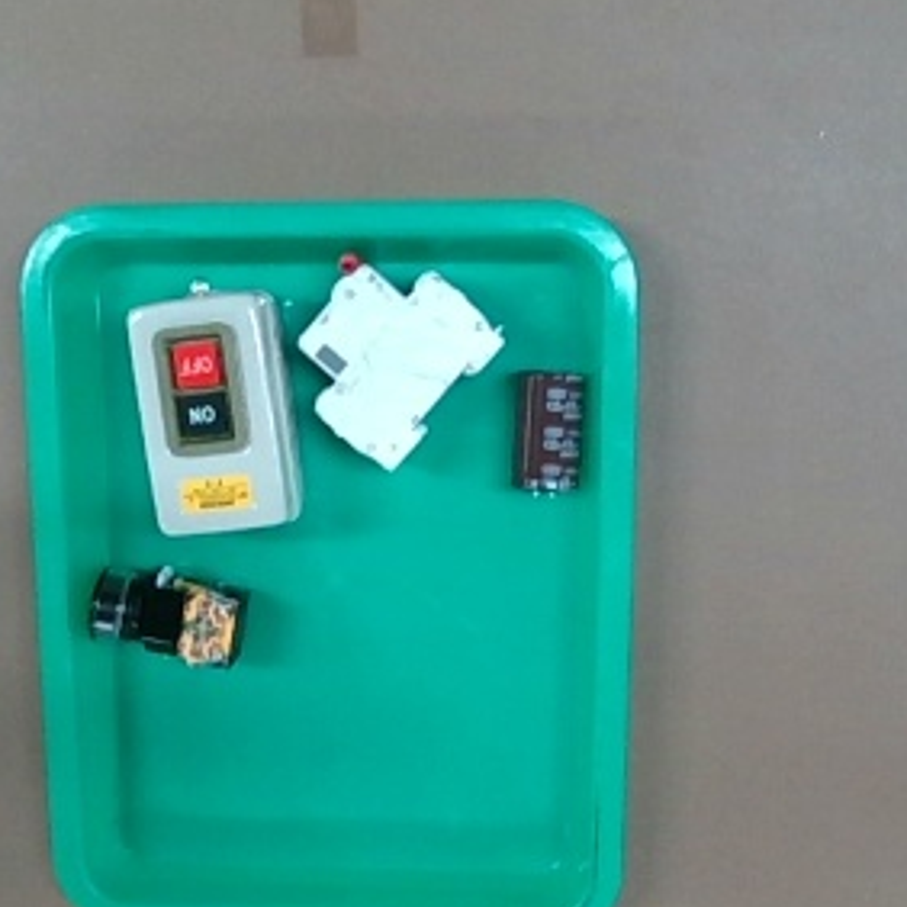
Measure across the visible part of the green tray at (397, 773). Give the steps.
Physical size ~ 26.2 cm
Edges: (36, 572), (632, 572)
Size in pixels = 632 - 36 = 596 px
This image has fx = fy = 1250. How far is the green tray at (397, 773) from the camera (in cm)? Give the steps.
Depth = focal length * physical size / size in pixels = 1250 * 26.2 / 596 = 54.9 cm
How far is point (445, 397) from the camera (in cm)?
55.4
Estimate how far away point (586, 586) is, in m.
0.566
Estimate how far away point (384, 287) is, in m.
0.513
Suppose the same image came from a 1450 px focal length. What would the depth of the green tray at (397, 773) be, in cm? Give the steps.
Depth = focal length * physical size / size in pixels = 1450 * 26.2 / 596 = 63.7 cm
